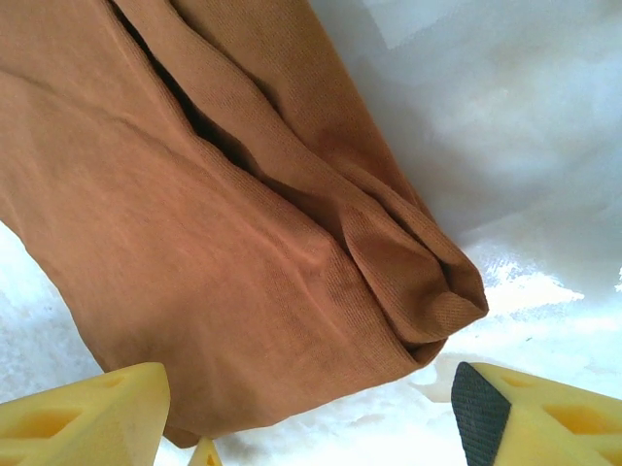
The distance between the lens and the spot at x=79, y=146 is 19 cm.
The spot at x=367, y=133 has a depth from the camera of 12 cm.
The depth of the spot at x=230, y=36 is 12 cm.
Looking at the spot at x=275, y=297 and the spot at x=351, y=16, the camera sits closer to the spot at x=351, y=16.
Taking depth into account, the spot at x=230, y=36 and the spot at x=275, y=297 are 10 cm apart.
The vector from the spot at x=79, y=146 to the spot at x=367, y=133 has a length of 16 cm.
